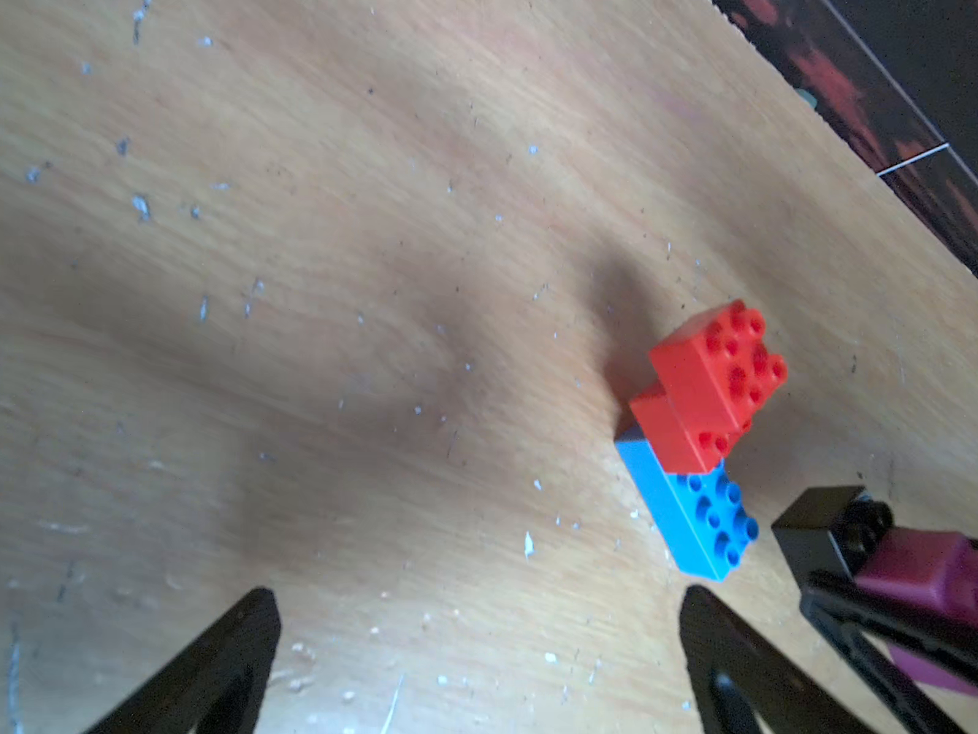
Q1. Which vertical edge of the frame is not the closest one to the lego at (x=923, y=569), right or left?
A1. left

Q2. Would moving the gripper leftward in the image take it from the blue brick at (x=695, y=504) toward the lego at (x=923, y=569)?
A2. no

